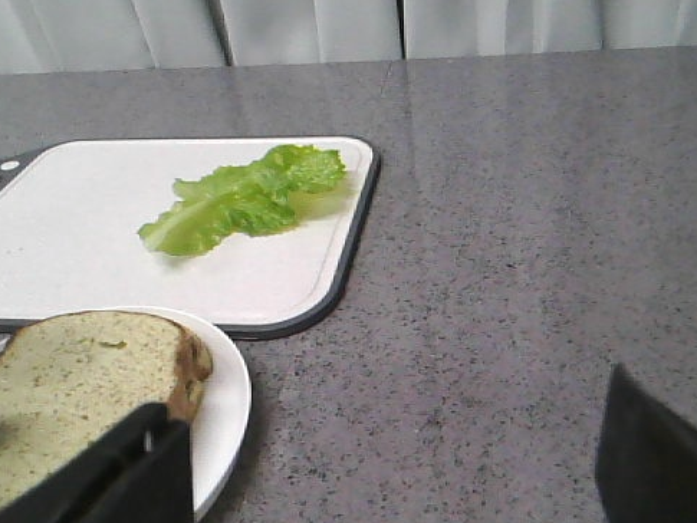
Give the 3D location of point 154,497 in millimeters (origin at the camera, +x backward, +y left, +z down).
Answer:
(-102, 27, 33)

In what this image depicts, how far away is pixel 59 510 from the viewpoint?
0.271 ft

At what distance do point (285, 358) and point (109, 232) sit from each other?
0.659ft

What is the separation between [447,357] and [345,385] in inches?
2.30

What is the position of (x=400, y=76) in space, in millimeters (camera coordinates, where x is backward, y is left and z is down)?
(-710, -52, -186)

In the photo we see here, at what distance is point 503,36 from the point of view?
2.360 feet

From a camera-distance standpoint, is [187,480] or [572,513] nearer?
[187,480]

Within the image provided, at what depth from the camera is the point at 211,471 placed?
331 millimetres

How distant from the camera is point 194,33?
0.771 metres

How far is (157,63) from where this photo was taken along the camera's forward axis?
0.802 meters

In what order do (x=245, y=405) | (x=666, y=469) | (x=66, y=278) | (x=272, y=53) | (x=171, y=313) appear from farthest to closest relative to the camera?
1. (x=272, y=53)
2. (x=66, y=278)
3. (x=171, y=313)
4. (x=245, y=405)
5. (x=666, y=469)

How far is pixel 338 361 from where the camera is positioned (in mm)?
396

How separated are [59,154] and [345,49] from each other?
12.06 inches

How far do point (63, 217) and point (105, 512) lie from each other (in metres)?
0.502

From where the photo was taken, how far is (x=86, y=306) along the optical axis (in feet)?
1.496

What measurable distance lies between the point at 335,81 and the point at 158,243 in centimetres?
32.3

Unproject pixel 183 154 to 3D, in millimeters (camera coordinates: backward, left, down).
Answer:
(-614, 141, -92)

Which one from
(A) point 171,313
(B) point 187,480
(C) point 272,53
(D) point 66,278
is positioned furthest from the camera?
(C) point 272,53

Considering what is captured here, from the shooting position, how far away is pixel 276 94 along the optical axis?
71.2 cm

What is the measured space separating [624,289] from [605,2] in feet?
1.283

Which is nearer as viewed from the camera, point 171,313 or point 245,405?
point 245,405

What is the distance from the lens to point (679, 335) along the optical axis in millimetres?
379

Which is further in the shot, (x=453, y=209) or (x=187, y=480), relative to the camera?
(x=453, y=209)
